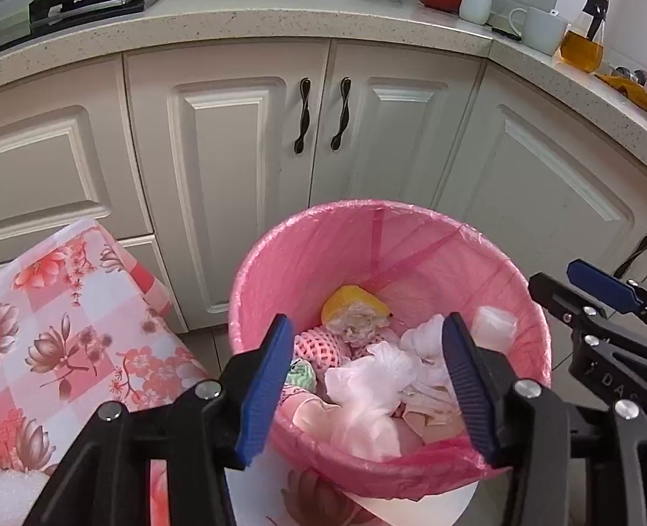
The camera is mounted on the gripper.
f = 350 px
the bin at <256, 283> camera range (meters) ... 0.268
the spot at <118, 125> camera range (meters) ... 0.419
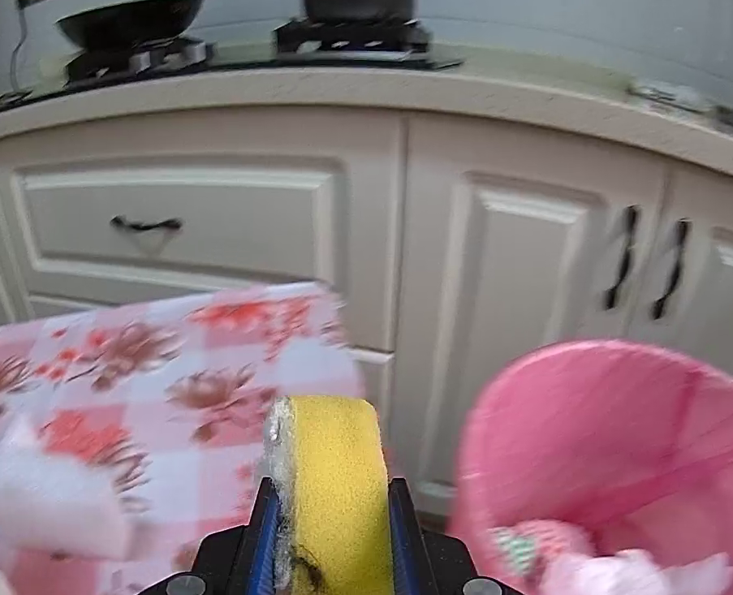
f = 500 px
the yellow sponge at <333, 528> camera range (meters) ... 0.101
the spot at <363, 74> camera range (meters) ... 0.490
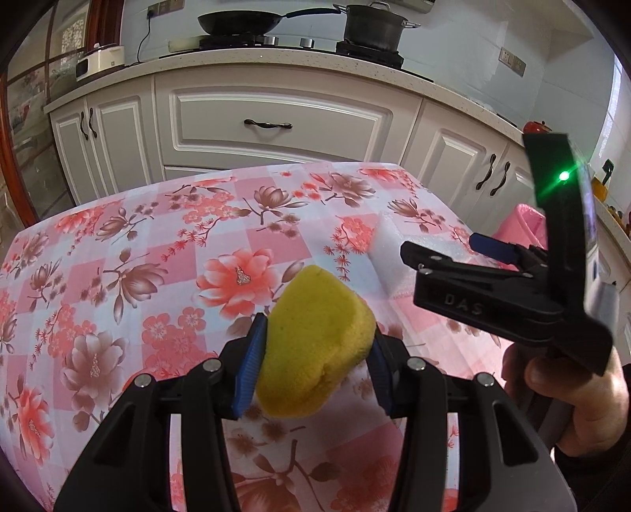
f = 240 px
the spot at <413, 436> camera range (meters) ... 0.046
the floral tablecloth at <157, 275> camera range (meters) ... 0.200
